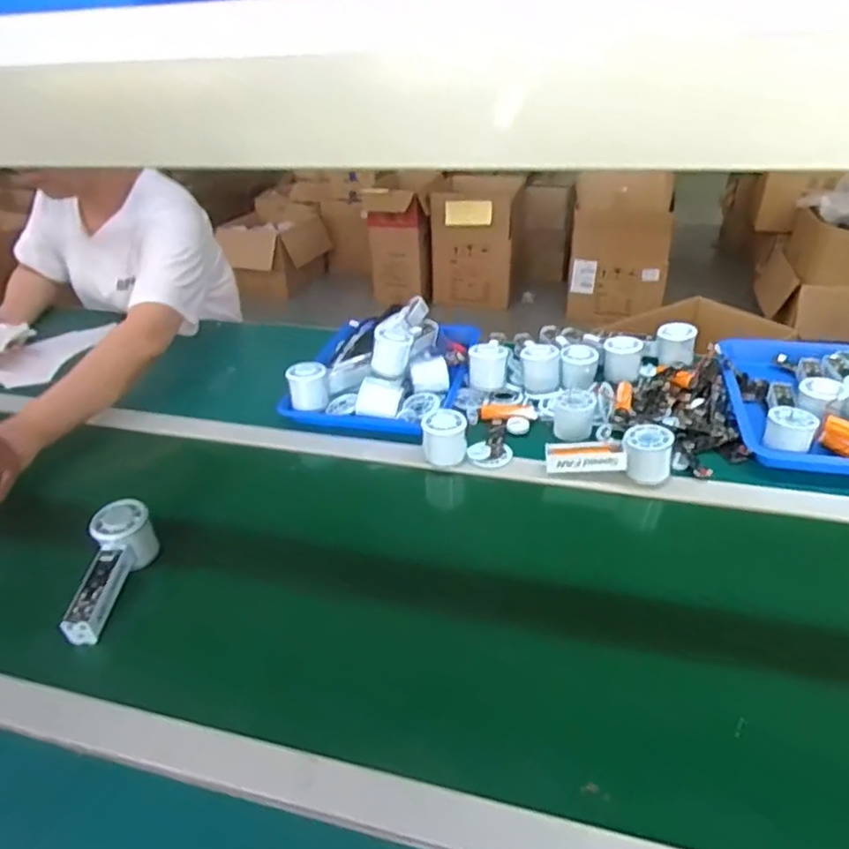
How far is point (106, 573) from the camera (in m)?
0.65
